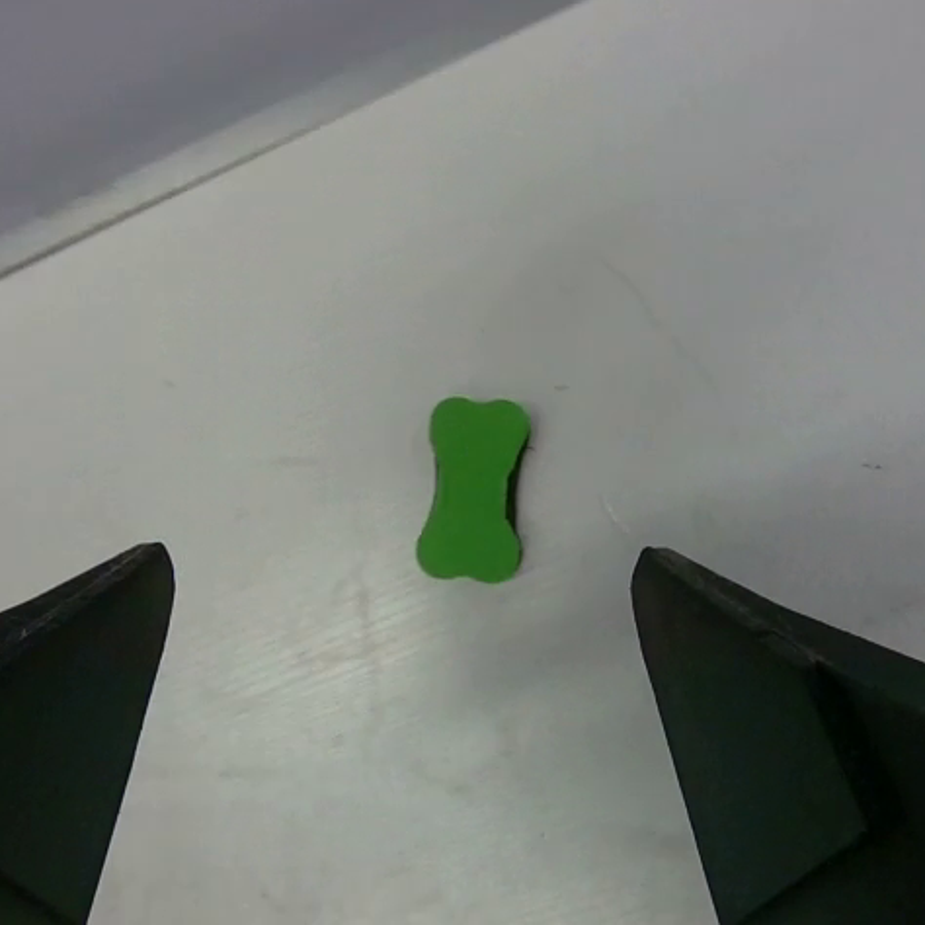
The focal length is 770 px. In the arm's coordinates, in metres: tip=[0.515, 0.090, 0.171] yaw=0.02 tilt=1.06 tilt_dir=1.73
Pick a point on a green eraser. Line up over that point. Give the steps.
Green eraser: at (469, 539)
Spot straight below the gripper: (486, 573)
Offset right in the image ~ -0.006 m
Offset up in the image ~ 0.013 m
Image right, in the arm's axes = (cos(yaw), sin(yaw)) = (cos(0.02), sin(0.02)) = (1.000, 0.020)
Image up, in the arm's axes = (-sin(yaw), cos(yaw)) = (-0.020, 1.000)
Move = offset right * image right + offset up * image up = -0.006 * (1.000, 0.020) + 0.013 * (-0.020, 1.000) = (-0.006, 0.013) m
Goal = tip + move = (0.515, 0.090) + (-0.006, 0.013) = (0.509, 0.103) m
Length of the move = sqrt((-0.006)**2 + 0.013**2) = 0.014 m
Lined up already (within 0.02 m)? 0.014 < 0.02, so yes
